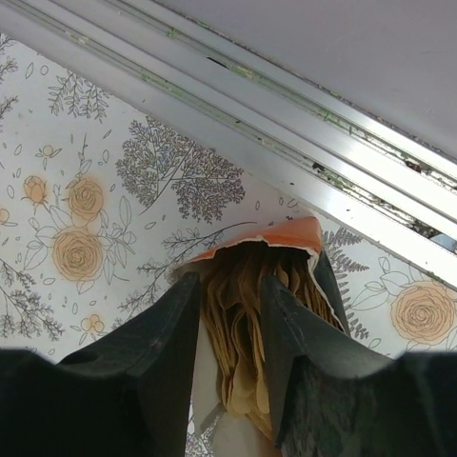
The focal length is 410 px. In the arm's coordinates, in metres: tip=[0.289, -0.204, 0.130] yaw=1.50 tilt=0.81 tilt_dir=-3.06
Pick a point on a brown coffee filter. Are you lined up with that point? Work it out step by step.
Brown coffee filter: at (246, 262)
Spot straight below the gripper: (235, 276)
Offset right in the image ≈ 0.004 m
Offset up in the image ≈ 0.005 m
Image right, in the arm's axes = (cos(yaw), sin(yaw)) = (cos(1.50), sin(1.50)) = (0.071, 0.997)
Image up, in the arm's axes = (-sin(yaw), cos(yaw)) = (-0.997, 0.071)
Move = offset right × image right + offset up × image up = 0.004 × (0.071, 0.997) + 0.005 × (-0.997, 0.071) = (-0.005, 0.004) m
Target = tip + move = (0.289, -0.204) + (-0.005, 0.004) = (0.284, -0.200) m
Length of the move = √((-0.005)² + 0.004²) = 0.006 m
Lined up (within 0.02 m)? 0.006 < 0.02, so yes
